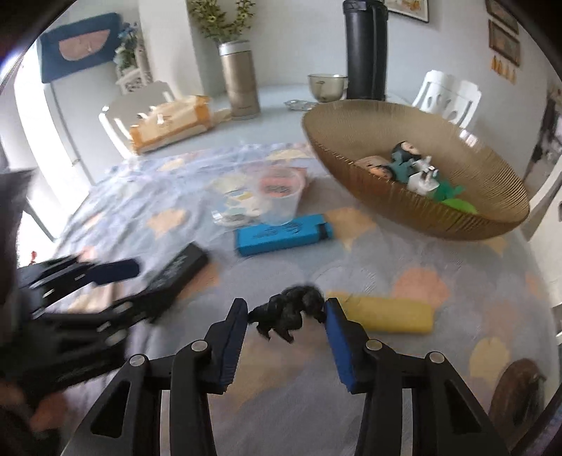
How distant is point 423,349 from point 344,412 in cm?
6.9

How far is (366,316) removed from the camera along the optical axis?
127mm

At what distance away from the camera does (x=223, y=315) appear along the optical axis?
0.148 m

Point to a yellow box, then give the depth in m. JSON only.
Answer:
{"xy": [385, 314], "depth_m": 0.125}

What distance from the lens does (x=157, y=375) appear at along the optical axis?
61mm

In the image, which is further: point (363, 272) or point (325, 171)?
point (325, 171)

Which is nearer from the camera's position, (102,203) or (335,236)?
(335,236)

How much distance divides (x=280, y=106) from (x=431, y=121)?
1.276 ft

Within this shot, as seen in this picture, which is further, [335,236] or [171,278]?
[335,236]

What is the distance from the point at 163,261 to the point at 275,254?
0.108 m

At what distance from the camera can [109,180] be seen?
1.094ft

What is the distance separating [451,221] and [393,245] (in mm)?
69

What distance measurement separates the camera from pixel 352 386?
0.203 feet

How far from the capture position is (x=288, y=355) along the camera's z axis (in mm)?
127

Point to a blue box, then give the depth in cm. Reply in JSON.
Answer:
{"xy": [282, 235], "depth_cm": 17.5}

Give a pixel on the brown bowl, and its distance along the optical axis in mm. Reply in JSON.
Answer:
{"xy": [439, 217], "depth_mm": 109}

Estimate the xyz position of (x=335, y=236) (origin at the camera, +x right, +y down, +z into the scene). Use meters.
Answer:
(0.046, -0.011, 0.184)

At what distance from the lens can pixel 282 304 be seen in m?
0.115

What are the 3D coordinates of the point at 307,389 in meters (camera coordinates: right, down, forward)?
(0.015, 0.085, 0.112)

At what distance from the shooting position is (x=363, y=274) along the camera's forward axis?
0.520 ft
